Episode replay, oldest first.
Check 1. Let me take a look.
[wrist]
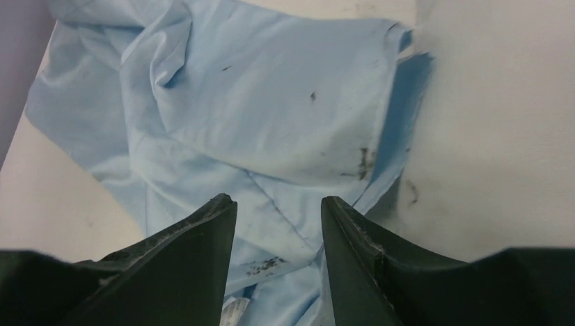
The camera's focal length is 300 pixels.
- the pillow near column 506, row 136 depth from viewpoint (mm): 131
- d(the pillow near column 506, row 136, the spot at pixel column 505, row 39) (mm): 46
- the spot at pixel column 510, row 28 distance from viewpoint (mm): 137
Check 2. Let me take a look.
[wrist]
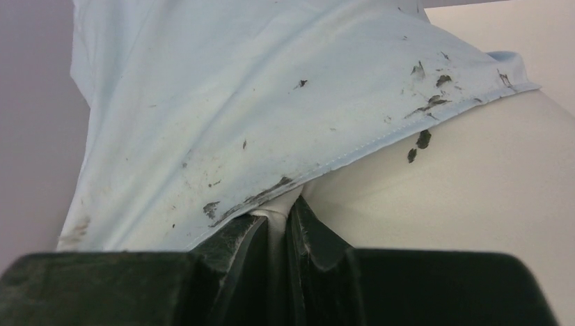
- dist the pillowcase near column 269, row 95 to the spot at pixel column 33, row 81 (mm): 531
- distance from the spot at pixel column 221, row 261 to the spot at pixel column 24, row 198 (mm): 597
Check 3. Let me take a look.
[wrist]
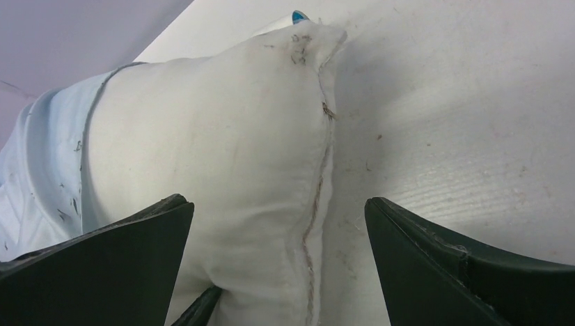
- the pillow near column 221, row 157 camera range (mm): 201
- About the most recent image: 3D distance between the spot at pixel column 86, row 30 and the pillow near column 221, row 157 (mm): 588
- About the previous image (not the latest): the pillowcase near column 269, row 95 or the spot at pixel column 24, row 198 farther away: spot at pixel column 24, row 198
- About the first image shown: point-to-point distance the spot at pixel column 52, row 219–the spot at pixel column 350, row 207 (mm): 540
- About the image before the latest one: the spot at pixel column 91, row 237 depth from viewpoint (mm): 139
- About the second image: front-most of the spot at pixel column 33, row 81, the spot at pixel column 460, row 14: spot at pixel column 460, row 14
